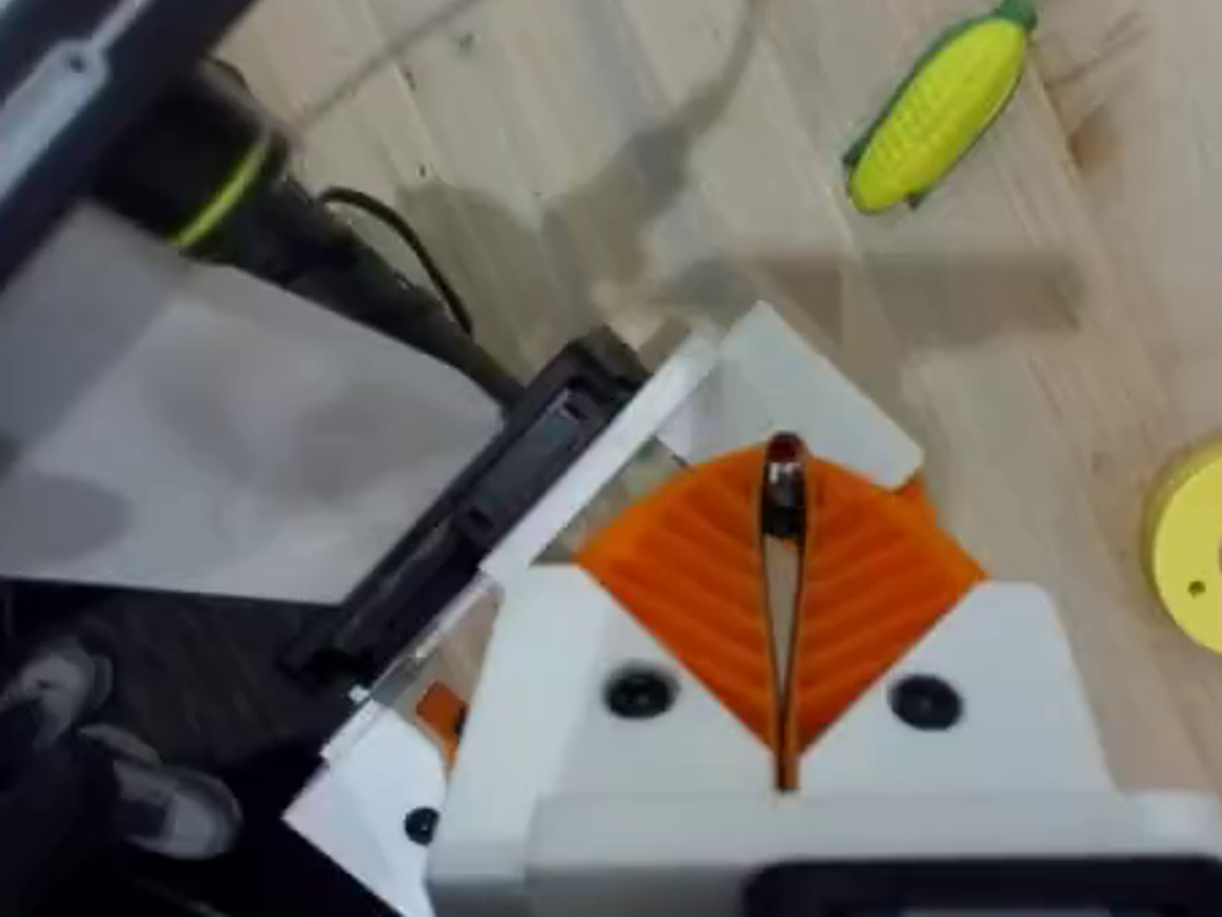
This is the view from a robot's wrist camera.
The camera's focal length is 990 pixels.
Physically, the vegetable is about 9.5 centimetres in length.
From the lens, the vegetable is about 36.0 centimetres away.
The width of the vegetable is 3.5 centimetres.
